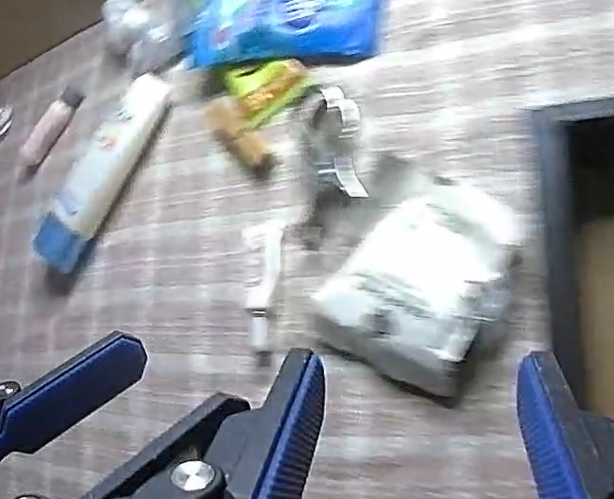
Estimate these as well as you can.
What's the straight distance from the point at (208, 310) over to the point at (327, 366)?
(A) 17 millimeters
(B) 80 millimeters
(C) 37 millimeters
B
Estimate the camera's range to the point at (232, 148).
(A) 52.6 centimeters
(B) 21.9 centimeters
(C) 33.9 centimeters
C
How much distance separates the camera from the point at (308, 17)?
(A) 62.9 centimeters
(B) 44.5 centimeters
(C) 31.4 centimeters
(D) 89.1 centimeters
C
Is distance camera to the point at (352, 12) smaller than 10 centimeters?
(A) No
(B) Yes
A
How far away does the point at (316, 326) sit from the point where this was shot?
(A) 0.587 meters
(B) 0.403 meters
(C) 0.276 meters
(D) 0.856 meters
C
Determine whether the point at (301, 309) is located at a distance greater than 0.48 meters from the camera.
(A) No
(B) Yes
A
